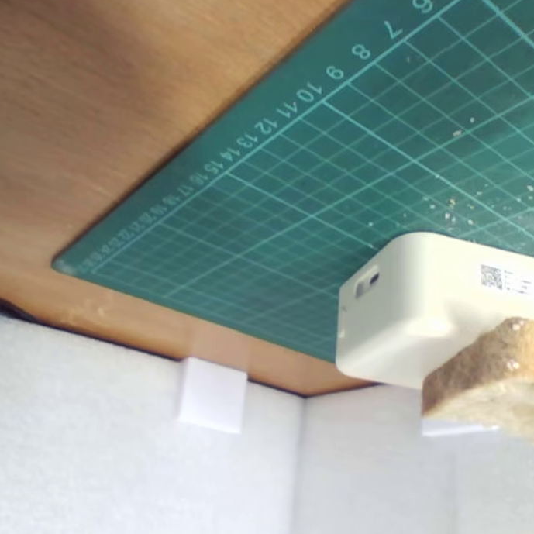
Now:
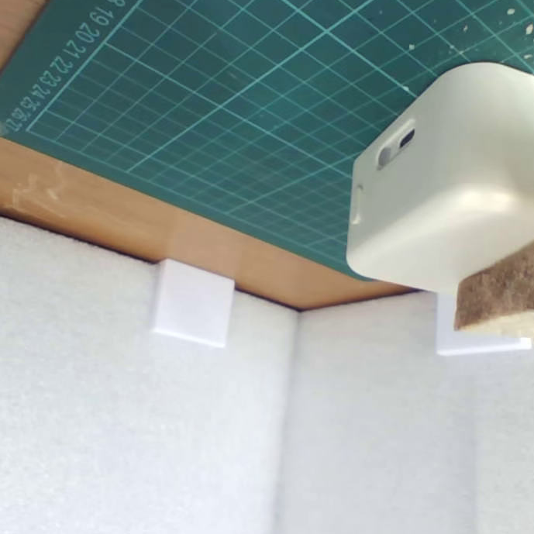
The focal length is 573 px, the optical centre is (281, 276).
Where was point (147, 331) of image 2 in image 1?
[173, 420]
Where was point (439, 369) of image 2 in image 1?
[424, 448]
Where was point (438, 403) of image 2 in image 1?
[425, 478]
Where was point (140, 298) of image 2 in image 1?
[168, 392]
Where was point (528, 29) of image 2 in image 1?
[447, 215]
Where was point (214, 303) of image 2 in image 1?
[230, 394]
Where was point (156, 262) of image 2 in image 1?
[181, 360]
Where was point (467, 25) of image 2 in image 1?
[405, 213]
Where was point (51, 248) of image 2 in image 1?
[95, 352]
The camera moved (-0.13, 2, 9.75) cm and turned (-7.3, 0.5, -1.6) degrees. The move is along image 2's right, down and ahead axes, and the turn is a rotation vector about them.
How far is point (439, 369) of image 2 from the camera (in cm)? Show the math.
In image 1: (424, 448)
Lens distortion: small
Corrected for the turn = (424, 448) rotated by (7.3, -0.5, 1.6) degrees = (411, 374)
Disparity in x = 411 − 439 = -28 px
Pixels from centre = 411 − 281 = 130 px
Depth = (focal length × move right − pixels from centre × move ahead) ÷ disparity = (573 × (-0.13) − 130 × 9.75) ÷ (-28) = (-74.49 − 1267.5) ÷ (-28) = -1341.99 ÷ (-28) = 47.9 cm
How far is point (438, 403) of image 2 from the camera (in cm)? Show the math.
In image 1: (425, 478)
Lens distortion: small
Corrected for the turn = (425, 478) rotated by (7.3, -0.5, 1.6) degrees = (410, 402)
Disparity in x = 410 − 438 = -28 px
Pixels from centre = 410 − 281 = 129 px
Depth = (focal length × move right − pixels from centre × move ahead) ÷ disparity = (573 × (-0.13) − 129 × 9.75) ÷ (-28) = (-74.49 − 1257.75) ÷ (-28) = -1332.24 ÷ (-28) = 47.6 cm
